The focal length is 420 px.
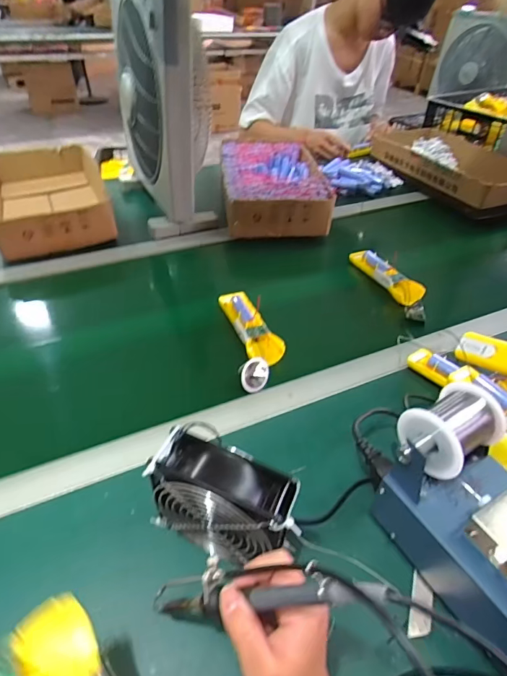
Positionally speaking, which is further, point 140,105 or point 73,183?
point 73,183

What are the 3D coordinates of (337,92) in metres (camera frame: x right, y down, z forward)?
(0.251, -0.731, 1.237)

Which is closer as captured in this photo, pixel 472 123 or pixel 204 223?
pixel 204 223

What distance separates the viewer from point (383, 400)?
543 mm

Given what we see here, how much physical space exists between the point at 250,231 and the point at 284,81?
0.647 meters

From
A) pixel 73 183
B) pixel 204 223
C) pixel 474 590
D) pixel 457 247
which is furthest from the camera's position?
pixel 457 247

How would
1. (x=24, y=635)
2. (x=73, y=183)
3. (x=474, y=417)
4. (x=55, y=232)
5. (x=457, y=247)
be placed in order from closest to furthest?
(x=24, y=635), (x=474, y=417), (x=55, y=232), (x=73, y=183), (x=457, y=247)

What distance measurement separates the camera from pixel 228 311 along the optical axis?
67.0 cm

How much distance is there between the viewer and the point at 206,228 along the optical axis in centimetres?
87.8

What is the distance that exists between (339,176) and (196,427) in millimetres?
842

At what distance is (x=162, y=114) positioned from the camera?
2.291 ft

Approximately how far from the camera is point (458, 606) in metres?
0.355

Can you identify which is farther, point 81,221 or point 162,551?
point 81,221

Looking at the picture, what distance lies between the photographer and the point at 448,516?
0.368 m

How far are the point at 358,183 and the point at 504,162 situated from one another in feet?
1.227

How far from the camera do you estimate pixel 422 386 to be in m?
0.554

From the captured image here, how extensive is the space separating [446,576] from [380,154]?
1.058 meters

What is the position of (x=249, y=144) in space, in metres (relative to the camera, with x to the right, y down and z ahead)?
(-0.010, -0.490, 1.054)

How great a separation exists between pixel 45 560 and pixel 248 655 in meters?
0.237

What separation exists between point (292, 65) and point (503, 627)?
1316mm

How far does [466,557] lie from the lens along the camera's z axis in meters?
0.339

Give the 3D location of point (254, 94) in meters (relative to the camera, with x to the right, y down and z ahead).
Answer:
(0.003, -0.733, 1.249)

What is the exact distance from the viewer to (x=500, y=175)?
3.376 ft
